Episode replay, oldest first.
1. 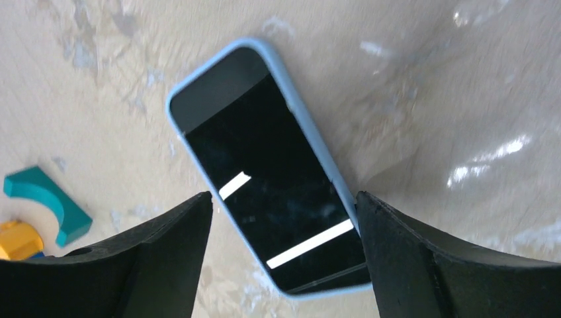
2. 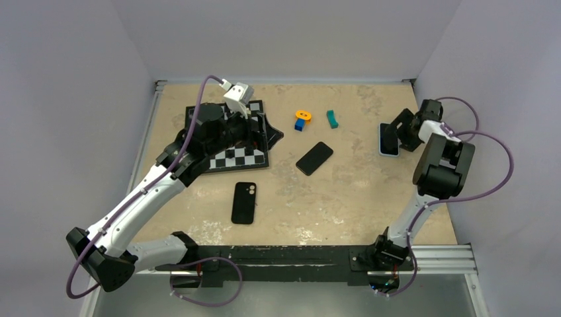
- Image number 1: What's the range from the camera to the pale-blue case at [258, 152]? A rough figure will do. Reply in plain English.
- From the look of it, the pale-blue case at [258, 152] is 156 millimeters from the camera.
